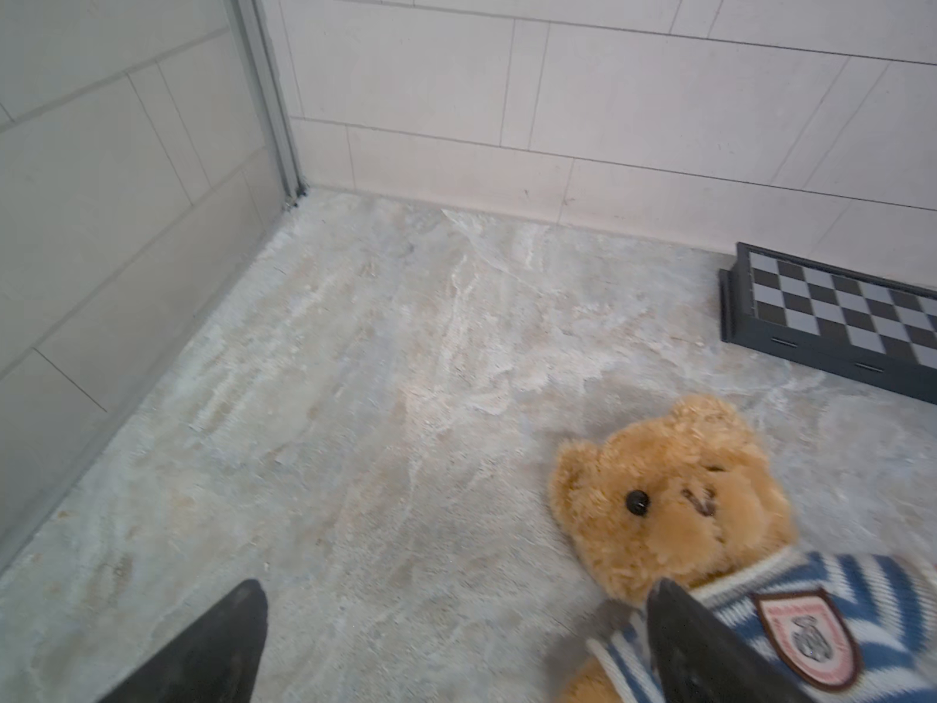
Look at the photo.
- Must the jaws be moved left so they line up with the badge?
- no
- In this image, how far are the gripper's fingertips from the blue-and-white striped sweater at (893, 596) in centimeters?
- 22.2 cm
- Do we move right or left to line up with the supine teddy bear?
- right
- How far is the supine teddy bear from where the picture was taken in centimeters?
- 21.1 cm
